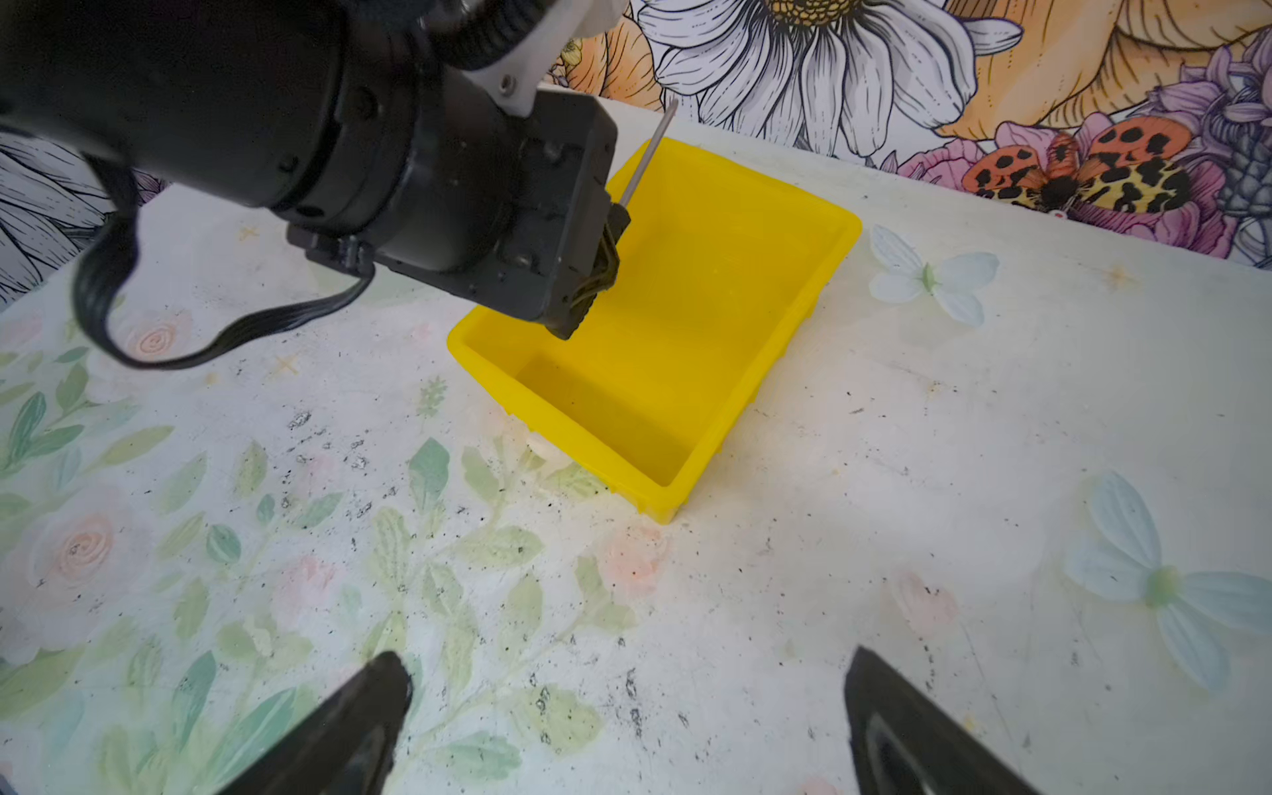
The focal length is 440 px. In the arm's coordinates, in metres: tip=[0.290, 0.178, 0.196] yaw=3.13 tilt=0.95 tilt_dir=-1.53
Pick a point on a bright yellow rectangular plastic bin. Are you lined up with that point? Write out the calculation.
Bright yellow rectangular plastic bin: pixel (735, 246)
Going straight down, the gripper lands at: (646, 666)
Error right in the picture ≈ 0.084 m
Error up in the picture ≈ 0.288 m
Picture right, in the arm's axes = (cos(yaw), sin(yaw)) = (cos(3.13), sin(3.13)) = (-1.000, 0.012)
Picture up, in the arm's axes = (-sin(yaw), cos(yaw)) = (-0.012, -1.000)
Move = error right × picture right + error up × picture up = 0.084 × (-1.000, 0.012) + 0.288 × (-0.012, -1.000) = (-0.087, -0.287) m
Target = tip + move = (0.290, 0.178) + (-0.087, -0.287) = (0.203, -0.109) m
Distance to move = √((-0.087)² + (-0.287)²) = 0.300 m
Lined up (within 0.02 m)? 0.300 ≥ 0.02, so no
